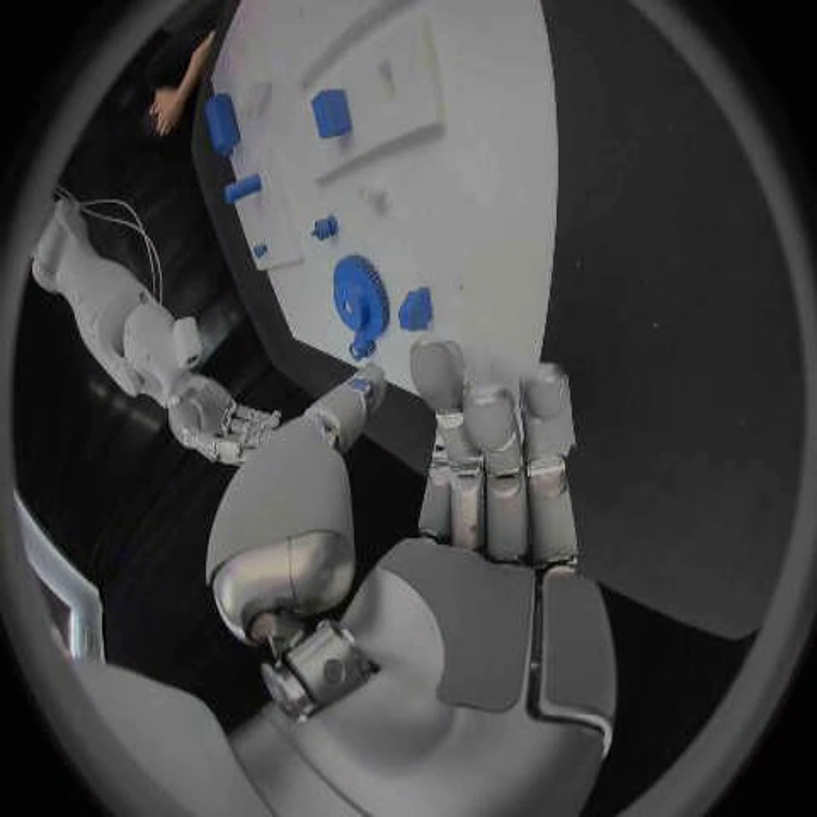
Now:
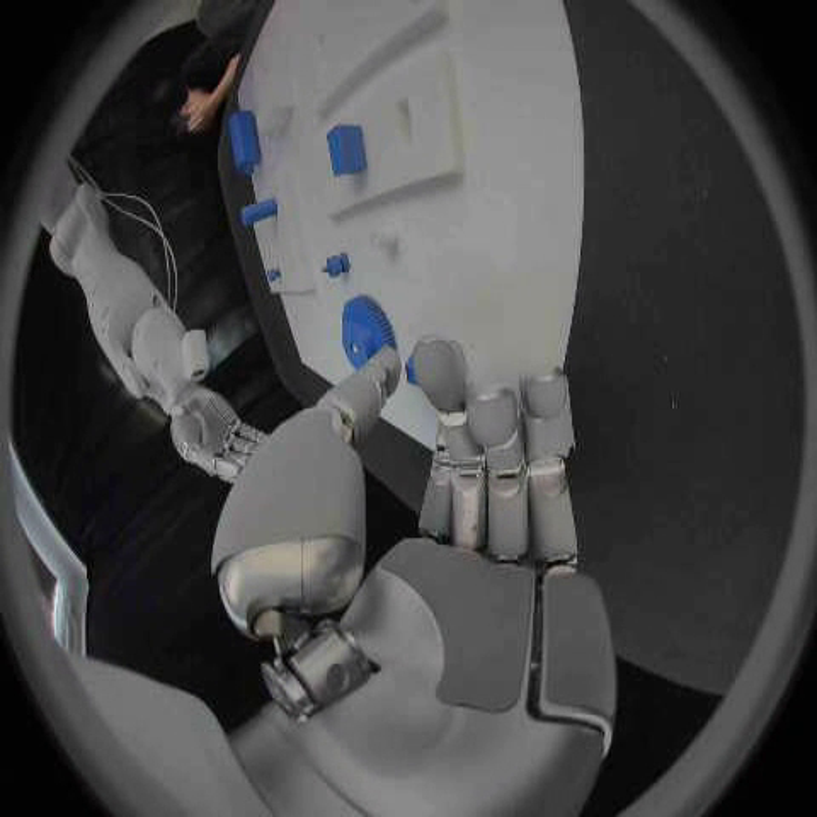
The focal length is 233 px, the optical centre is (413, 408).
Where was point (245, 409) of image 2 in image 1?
[241, 392]
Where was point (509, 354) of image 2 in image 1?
[499, 292]
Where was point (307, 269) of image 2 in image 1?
[294, 238]
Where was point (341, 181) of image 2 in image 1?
[325, 145]
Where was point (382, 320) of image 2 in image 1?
[373, 275]
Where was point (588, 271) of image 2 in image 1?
[568, 207]
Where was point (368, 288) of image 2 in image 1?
[358, 246]
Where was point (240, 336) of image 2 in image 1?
[226, 327]
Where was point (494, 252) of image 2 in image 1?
[479, 196]
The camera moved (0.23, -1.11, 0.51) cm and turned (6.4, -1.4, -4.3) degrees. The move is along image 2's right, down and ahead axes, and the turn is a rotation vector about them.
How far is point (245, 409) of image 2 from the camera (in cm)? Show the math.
In image 1: (241, 392)
Lens distortion: too large to triangulate
Depth by eye ≈ 115.1 cm
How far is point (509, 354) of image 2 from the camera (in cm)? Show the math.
In image 1: (499, 292)
Lens distortion: too large to triangulate
Depth by eye ≈ 11.5 cm
